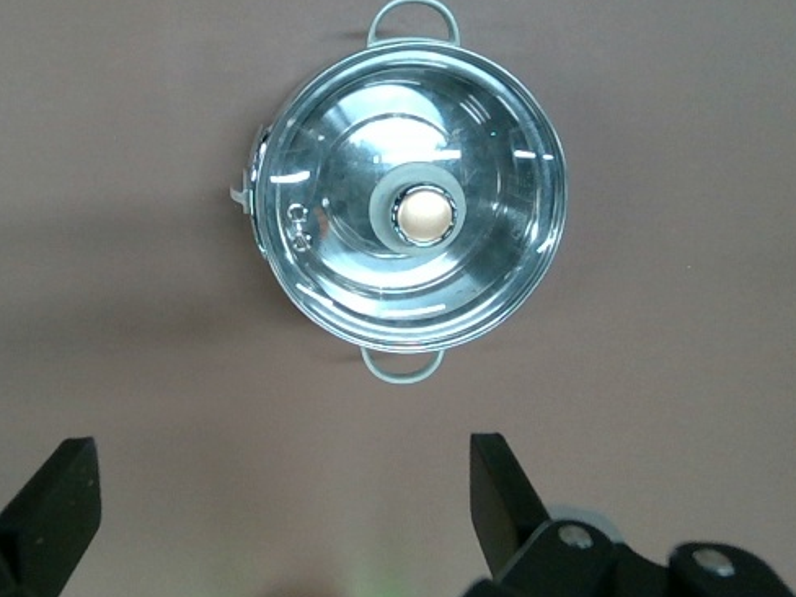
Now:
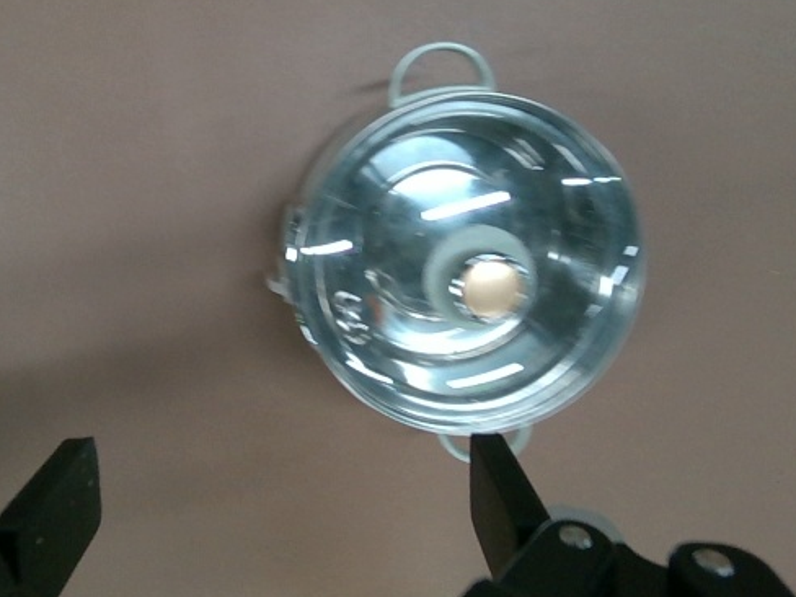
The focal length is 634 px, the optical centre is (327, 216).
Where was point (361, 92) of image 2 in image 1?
[345, 38]
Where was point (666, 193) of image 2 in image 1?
[604, 177]
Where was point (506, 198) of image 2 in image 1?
[459, 155]
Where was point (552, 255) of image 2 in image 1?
[488, 204]
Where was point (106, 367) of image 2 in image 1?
[69, 254]
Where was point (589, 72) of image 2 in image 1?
[554, 55]
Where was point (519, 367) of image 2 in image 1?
[443, 306]
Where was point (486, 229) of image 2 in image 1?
[431, 166]
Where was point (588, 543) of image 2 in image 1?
on the gripper
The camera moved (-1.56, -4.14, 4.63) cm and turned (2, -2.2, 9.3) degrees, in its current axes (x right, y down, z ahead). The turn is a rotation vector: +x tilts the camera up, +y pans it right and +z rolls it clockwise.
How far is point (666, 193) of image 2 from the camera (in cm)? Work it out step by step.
Match in image 1: (604, 177)
Lens distortion: small
With the camera's turn undone = (604, 177) rotated by (-2, 2.2, -9.3) degrees = (624, 152)
Disparity in x = 624 - 666 = -42 px
Pixels from centre = 624 - 327 = 297 px
Depth = (focal length × move right - pixels from centre × move ahead) / disparity = (634 × (-1.56) - 297 × 4.63) / (-42) = (-989.04 - 1375.11) / (-42) = -2364.15 / (-42) = 56.3 cm
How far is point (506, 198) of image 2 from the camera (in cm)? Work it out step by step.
Match in image 1: (459, 155)
Lens distortion: small
With the camera's turn undone = (459, 155) rotated by (-2, 2.2, -9.3) degrees = (474, 154)
Disparity in y = 154 - 198 = -44 px
Pixels from centre = 154 - 216 = -62 px
Depth = (focal length × move down - pixels from centre × move ahead) / disparity = (634 × (-4.14) - (-62) × 4.63) / (-44) = (-2624.76 - (-287.06)) / (-44) = -2337.7 / (-44) = 53.1 cm
